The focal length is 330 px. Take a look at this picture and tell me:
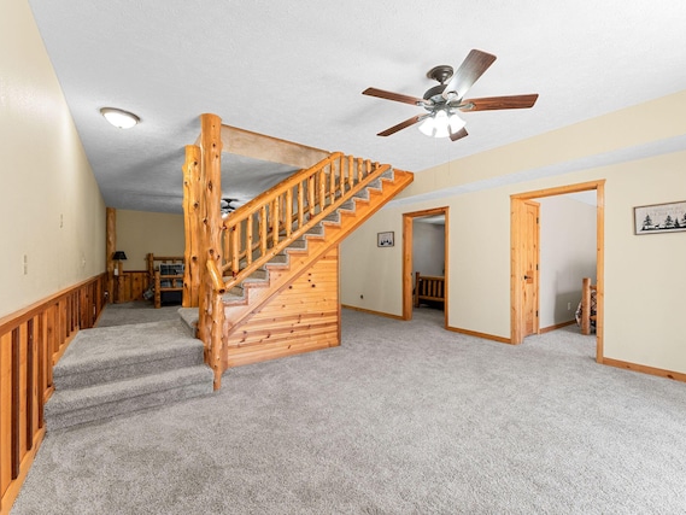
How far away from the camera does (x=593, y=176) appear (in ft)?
11.9

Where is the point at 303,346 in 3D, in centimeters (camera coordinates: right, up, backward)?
(-47, -108, -401)

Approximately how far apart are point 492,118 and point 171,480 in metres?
3.77

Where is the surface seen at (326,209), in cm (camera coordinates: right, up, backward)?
(-21, 63, -429)

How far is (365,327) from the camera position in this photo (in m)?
5.44

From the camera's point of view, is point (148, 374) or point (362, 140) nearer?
point (148, 374)

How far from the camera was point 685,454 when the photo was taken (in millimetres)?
1862

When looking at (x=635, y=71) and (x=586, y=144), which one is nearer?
(x=635, y=71)

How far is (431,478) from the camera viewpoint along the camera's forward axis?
1707 millimetres

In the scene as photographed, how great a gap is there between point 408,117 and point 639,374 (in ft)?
11.3

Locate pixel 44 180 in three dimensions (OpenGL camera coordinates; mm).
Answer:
(-1958, 507, -2250)

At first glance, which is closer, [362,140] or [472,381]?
[472,381]

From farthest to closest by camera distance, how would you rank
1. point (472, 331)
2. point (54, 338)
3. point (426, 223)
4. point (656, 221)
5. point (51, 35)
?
point (426, 223)
point (472, 331)
point (656, 221)
point (54, 338)
point (51, 35)

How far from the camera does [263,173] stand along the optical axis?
5.13 m

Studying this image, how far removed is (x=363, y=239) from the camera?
278 inches

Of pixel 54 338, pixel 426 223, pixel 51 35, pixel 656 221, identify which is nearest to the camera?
pixel 51 35

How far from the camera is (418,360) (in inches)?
145

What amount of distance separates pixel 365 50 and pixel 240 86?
1.10 m

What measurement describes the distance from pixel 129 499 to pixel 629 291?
4484mm

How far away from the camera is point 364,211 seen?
4.61 meters

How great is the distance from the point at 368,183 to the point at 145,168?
3.32 metres

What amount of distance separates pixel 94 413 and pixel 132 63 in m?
2.49

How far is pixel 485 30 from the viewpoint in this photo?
78.0 inches
